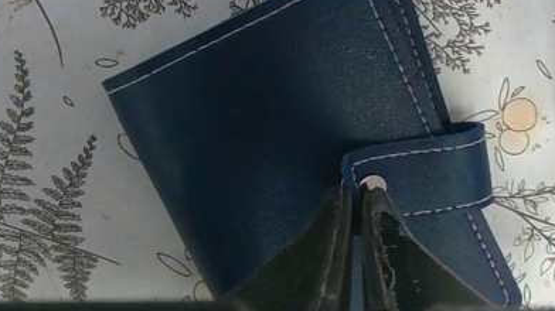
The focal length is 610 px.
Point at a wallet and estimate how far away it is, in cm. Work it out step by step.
Pixel: (281, 109)
Edges: (192, 252), (451, 123)
Apparent size = sqrt((451 - 192)**2 + (252 - 123)**2) = 289 px
Real size ~ 7.5 cm
Depth = focal length * real size / apparent size = 610 * 7.5 / 289 = 15.8 cm
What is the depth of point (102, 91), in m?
0.160
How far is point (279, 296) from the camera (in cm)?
8.1
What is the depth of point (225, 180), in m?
0.154
